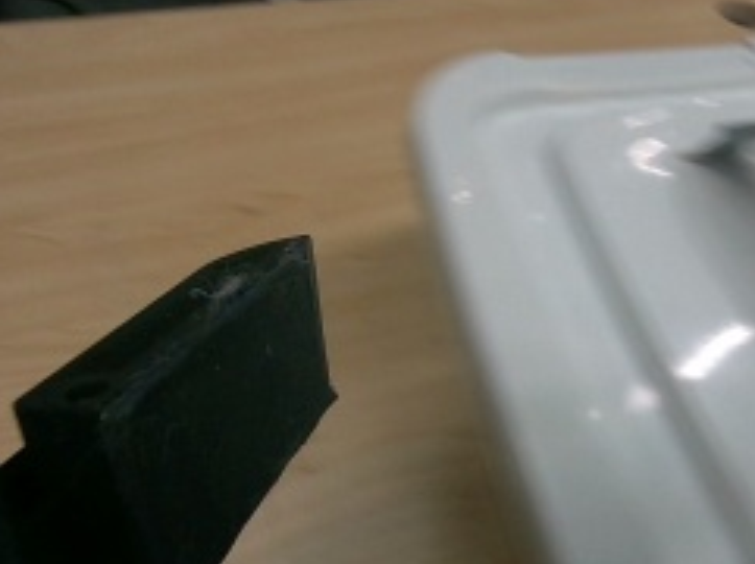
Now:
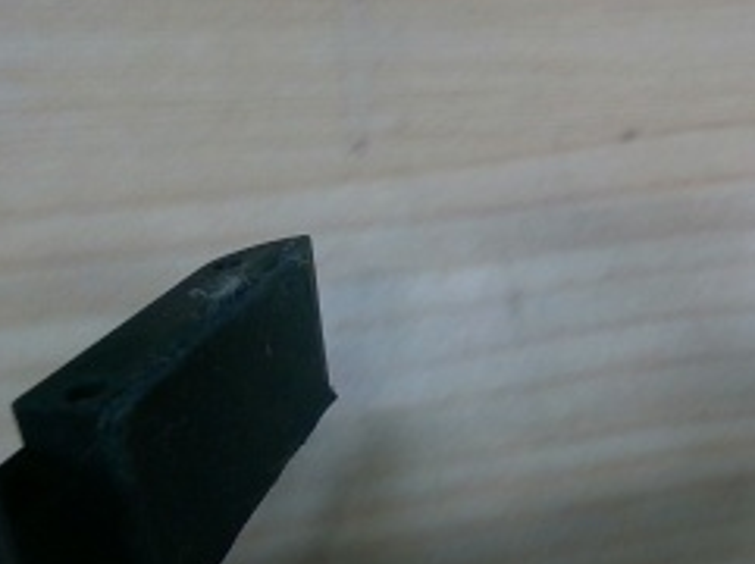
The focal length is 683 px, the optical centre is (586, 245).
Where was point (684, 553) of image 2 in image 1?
out of view
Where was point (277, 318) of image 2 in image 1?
on the gripper
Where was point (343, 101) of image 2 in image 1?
hidden
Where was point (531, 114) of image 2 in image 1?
hidden
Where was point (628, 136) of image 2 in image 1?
[320, 467]
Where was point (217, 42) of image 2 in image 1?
hidden
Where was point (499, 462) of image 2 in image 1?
out of view
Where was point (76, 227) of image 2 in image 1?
out of view
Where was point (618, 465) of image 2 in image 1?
out of view
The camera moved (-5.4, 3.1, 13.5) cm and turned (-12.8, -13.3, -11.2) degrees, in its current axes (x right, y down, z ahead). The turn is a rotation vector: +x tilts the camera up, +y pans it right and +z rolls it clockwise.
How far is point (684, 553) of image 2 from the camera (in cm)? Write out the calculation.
Match in image 1: out of view, so can't triangulate
Depth by eye ≈ 10.5 cm
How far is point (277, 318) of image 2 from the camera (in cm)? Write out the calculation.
Match in image 1: it moves with the camera, so can't triangulate
Depth by eye ≈ 7.8 cm
